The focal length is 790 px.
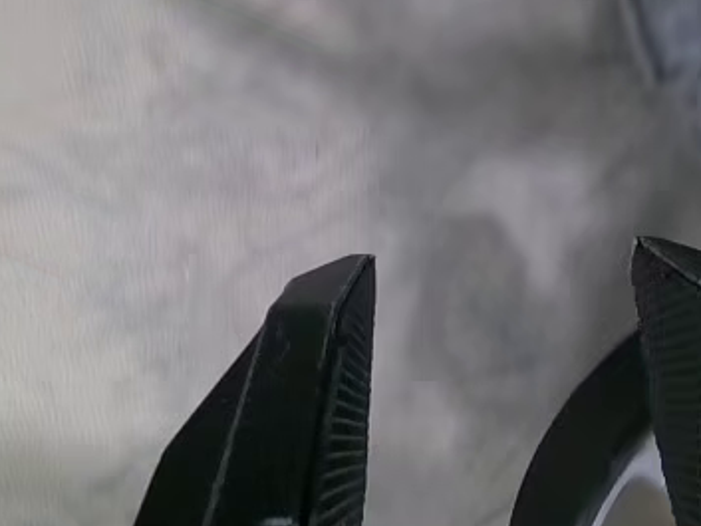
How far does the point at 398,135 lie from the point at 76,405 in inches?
2.82

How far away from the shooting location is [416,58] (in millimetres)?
143

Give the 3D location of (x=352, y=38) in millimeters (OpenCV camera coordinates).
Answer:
(0, -40, 139)

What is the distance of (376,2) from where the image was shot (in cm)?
13.9

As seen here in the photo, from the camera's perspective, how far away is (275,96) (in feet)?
0.45

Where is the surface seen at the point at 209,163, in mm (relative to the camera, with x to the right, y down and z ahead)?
(-24, -17, 137)

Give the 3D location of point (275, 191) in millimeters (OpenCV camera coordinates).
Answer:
(-13, -13, 140)

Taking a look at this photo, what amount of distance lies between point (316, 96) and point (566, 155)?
5.1 centimetres

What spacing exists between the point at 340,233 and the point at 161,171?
0.108 feet

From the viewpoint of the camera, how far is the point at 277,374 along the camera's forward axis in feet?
0.24

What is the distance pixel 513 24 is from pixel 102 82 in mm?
75

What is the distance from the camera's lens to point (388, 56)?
5.58 inches

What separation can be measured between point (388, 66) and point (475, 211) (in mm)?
32

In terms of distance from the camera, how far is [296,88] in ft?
0.45

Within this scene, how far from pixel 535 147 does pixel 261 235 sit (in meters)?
0.06

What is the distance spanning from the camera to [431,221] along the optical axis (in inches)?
5.83

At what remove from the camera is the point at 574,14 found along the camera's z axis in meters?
0.15

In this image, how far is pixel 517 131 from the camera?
0.15m
